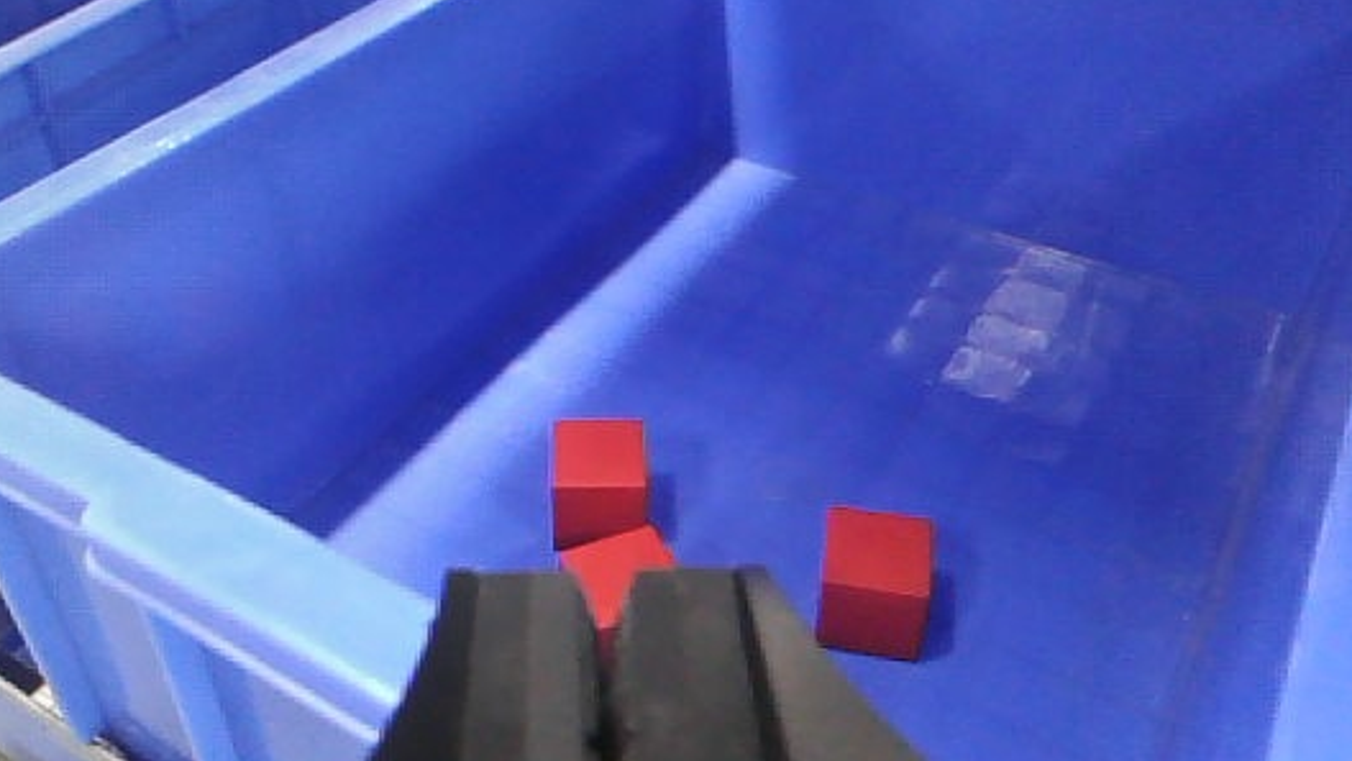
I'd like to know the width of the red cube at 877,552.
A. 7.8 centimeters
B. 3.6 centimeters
B.
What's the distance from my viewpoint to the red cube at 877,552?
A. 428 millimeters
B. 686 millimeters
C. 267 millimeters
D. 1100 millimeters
A.
